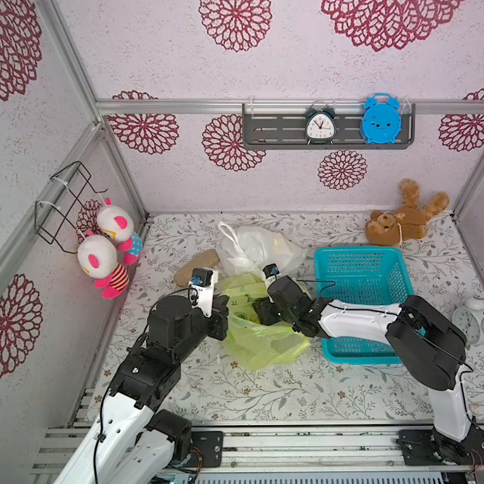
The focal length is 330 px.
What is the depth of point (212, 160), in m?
1.11
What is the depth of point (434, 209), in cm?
112.2
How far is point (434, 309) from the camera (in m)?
0.55
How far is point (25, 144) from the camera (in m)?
0.72
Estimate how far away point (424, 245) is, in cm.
114.7
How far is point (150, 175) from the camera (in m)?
1.14
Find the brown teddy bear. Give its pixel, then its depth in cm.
(384, 229), 107.5 cm
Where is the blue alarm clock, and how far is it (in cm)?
(381, 119), 91.7 cm
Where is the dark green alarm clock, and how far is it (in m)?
(320, 124), 0.915 m
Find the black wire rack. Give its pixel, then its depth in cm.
(59, 211), 76.9 cm
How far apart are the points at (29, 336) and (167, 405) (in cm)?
34.6
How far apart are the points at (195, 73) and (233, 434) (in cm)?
92.3
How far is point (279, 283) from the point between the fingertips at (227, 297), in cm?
12.1
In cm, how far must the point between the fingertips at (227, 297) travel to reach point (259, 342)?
12.3
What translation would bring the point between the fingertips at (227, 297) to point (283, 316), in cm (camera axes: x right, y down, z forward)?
12.4, 5.3, 4.7
